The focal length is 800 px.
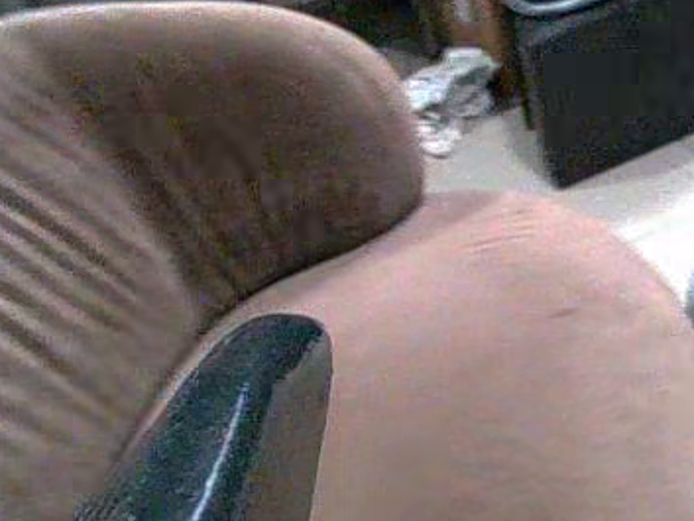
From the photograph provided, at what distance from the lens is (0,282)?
0.715 metres

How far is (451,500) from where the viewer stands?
21.92 inches

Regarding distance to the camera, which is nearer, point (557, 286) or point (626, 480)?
point (626, 480)

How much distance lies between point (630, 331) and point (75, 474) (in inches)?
18.81

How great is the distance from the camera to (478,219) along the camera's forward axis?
0.871 metres

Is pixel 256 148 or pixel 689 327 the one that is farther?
pixel 256 148

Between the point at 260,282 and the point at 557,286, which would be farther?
the point at 260,282

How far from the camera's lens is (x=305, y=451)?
0.096 metres

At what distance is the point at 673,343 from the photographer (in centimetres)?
64.3

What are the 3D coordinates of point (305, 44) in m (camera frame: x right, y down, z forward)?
(-0.042, -0.227, 0.865)

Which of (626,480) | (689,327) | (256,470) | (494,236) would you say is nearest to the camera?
(256,470)

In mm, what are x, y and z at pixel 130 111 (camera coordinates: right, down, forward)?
(-211, -147, 833)

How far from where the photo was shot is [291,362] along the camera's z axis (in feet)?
0.286

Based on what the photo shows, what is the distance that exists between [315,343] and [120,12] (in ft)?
2.732

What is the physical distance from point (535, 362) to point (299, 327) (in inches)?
22.31

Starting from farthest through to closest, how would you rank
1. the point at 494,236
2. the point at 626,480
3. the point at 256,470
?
1. the point at 494,236
2. the point at 626,480
3. the point at 256,470

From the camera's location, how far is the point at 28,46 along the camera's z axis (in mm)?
827

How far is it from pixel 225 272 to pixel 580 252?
378 mm

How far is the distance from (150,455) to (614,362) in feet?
1.965

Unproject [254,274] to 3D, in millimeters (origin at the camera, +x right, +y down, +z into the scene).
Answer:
(-99, 16, 906)

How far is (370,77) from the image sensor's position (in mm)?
886

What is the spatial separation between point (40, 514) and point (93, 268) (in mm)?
225

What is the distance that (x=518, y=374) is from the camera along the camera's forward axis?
2.068 feet
